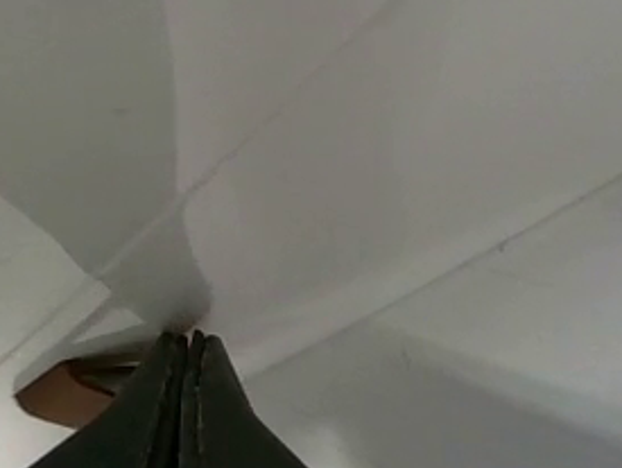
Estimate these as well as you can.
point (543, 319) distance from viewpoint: 6 inches
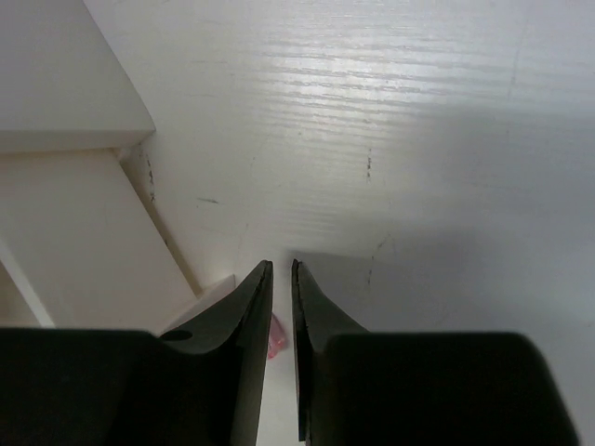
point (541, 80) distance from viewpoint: 5 inches
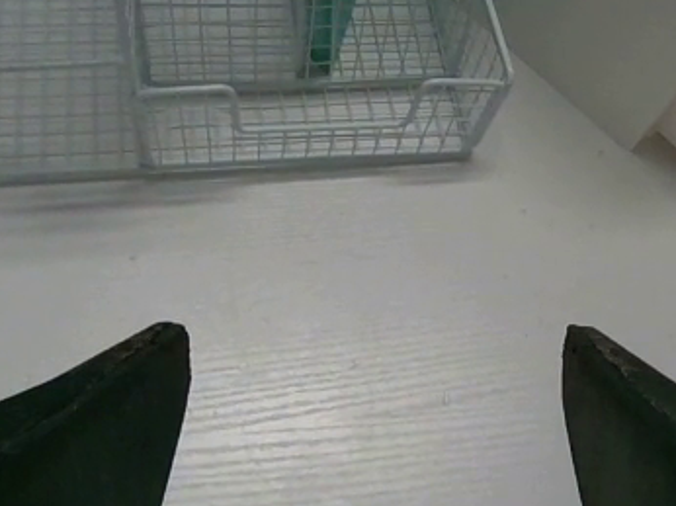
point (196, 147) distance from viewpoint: 17 inches
